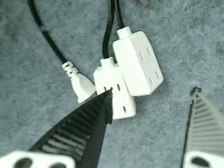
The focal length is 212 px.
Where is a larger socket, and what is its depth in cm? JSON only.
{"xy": [137, 63], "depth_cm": 16.4}
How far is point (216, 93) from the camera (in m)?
0.20
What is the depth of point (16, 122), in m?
0.23
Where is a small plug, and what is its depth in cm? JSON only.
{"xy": [79, 87], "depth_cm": 19.2}
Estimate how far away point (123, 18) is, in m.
0.18
